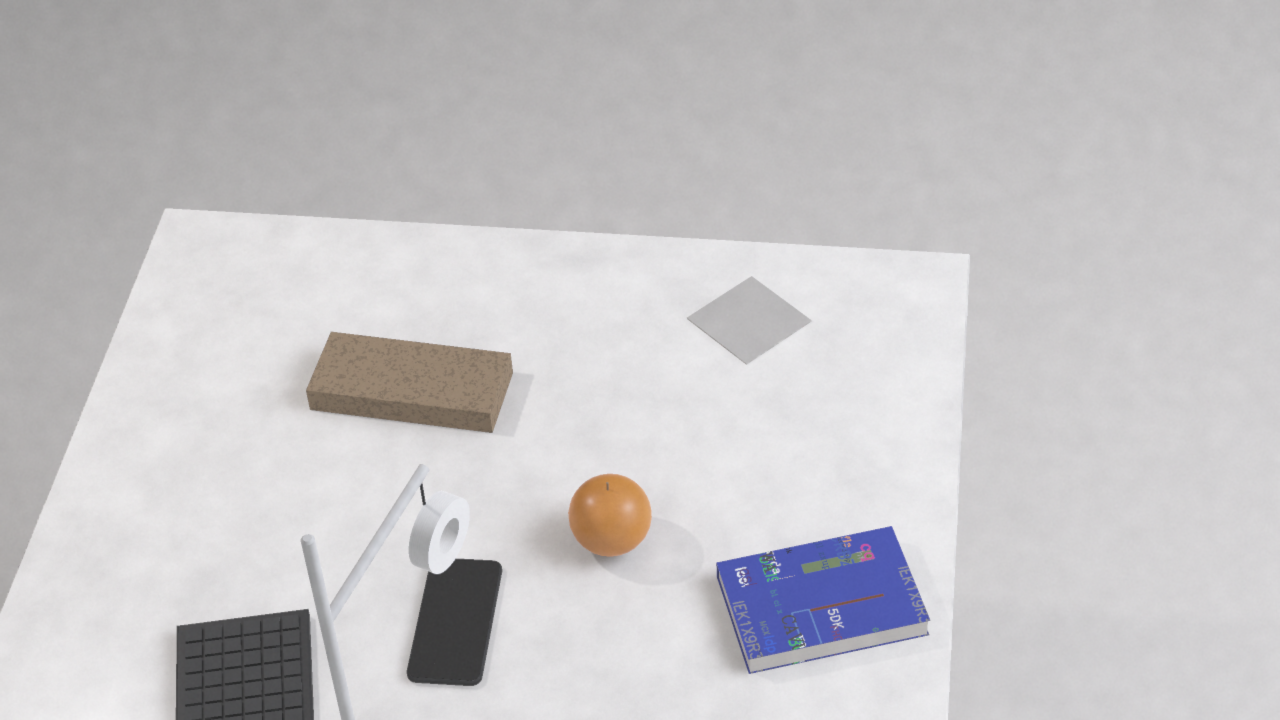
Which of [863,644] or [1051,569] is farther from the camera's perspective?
[1051,569]

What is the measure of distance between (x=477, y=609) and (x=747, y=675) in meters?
0.276

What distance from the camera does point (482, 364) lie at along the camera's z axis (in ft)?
8.210

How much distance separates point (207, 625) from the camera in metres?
2.292

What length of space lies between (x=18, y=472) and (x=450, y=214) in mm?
880

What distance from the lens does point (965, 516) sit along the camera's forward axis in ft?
11.708

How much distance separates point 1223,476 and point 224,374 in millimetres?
1723

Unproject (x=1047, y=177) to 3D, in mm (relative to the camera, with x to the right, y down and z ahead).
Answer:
(718, -322, 4107)

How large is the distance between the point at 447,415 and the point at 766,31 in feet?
6.982

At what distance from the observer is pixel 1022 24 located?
4415mm

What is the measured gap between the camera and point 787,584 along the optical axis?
89.91 inches

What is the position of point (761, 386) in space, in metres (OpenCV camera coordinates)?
(0.131, 0.029, 2.506)

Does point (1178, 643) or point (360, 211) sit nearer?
point (1178, 643)

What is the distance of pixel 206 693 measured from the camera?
223.0 centimetres

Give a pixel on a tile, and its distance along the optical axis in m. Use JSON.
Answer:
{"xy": [749, 320], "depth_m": 2.575}

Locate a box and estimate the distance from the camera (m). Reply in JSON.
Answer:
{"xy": [410, 382], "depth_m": 2.488}

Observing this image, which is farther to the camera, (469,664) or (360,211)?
(360,211)

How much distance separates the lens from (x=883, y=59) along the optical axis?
4.359m

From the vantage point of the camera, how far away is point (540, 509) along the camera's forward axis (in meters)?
2.397
